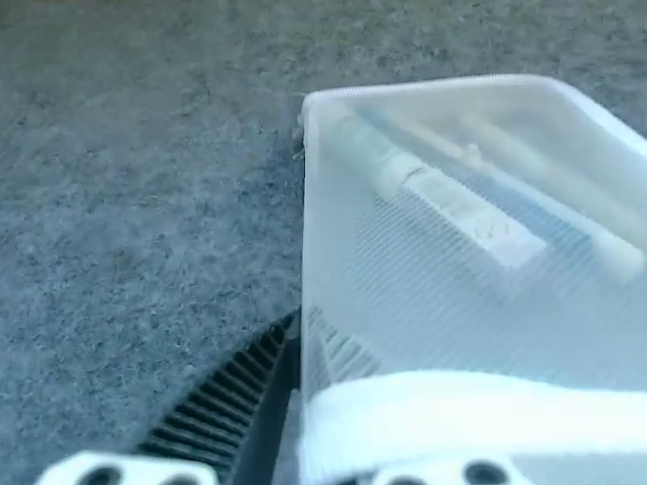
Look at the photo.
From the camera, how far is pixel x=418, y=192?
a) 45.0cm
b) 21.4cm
b
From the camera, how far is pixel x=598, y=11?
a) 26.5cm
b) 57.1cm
a
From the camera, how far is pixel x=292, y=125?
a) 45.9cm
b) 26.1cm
b
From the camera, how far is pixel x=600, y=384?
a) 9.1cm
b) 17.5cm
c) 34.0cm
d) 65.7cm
b
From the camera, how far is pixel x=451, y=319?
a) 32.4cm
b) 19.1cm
b
